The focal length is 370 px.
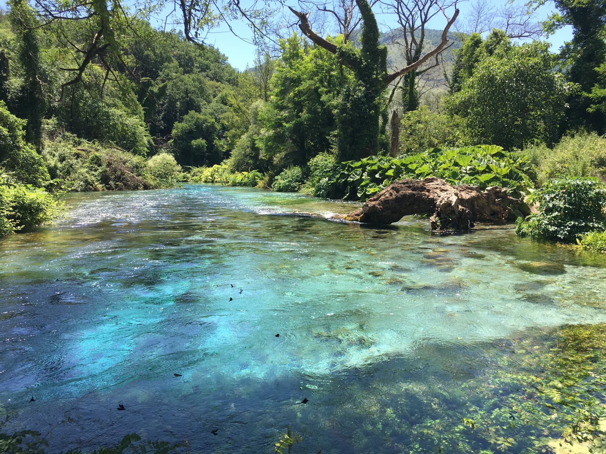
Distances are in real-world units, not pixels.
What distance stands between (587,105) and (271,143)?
65.8ft

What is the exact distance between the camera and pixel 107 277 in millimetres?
5348

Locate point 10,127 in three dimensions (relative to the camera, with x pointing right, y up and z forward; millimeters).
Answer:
(-9495, 3243, 11992)

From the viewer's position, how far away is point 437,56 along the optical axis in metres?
32.2

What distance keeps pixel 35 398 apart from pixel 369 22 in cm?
2374

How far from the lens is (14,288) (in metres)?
4.76

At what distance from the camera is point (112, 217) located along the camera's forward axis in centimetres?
1159

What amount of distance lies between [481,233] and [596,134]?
13.3m

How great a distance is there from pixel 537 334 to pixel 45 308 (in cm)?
513

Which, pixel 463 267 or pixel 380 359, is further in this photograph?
pixel 463 267

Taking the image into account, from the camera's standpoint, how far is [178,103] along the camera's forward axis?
2394 inches

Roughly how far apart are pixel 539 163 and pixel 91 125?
28.3 metres

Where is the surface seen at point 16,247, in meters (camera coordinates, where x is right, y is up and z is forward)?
(-5.55, -0.40, 7.15)

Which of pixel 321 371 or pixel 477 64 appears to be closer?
pixel 321 371

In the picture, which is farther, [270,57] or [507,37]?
[507,37]

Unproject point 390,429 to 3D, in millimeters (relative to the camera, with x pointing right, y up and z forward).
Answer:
(527, -1218, 2223)

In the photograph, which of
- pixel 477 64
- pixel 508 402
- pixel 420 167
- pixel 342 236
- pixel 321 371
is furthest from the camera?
pixel 477 64

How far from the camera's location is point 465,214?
9.12 metres

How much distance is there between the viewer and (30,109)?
1944 cm

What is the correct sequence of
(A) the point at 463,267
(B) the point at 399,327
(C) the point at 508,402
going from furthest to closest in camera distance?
(A) the point at 463,267 > (B) the point at 399,327 > (C) the point at 508,402

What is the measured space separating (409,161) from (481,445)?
1285cm

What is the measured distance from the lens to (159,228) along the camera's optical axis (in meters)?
9.84

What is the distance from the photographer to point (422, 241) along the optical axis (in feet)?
26.0
